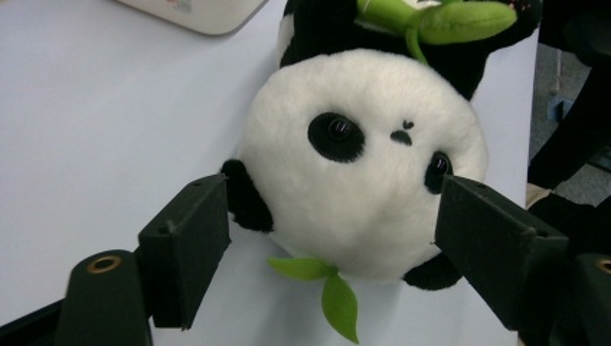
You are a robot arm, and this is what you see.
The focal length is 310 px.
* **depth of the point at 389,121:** 13.5 cm.
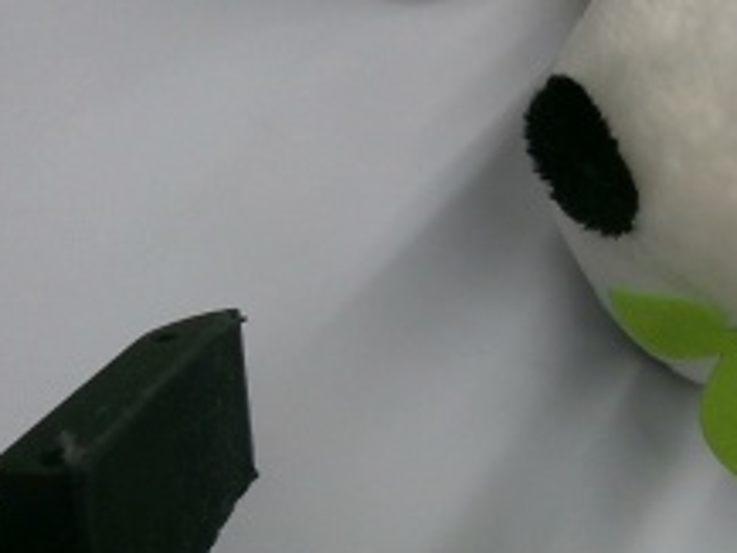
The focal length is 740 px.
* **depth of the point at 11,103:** 25.5 cm.
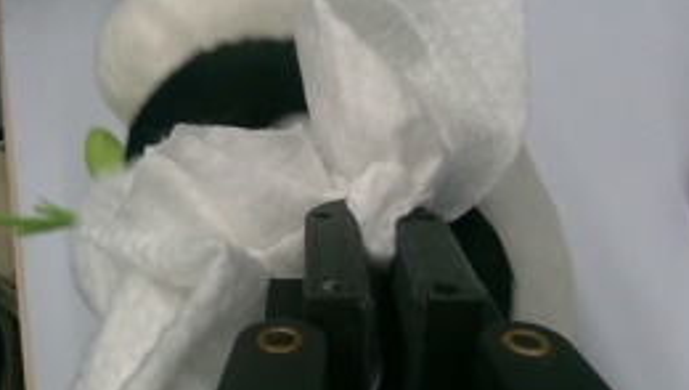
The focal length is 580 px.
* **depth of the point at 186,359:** 9.9 cm.
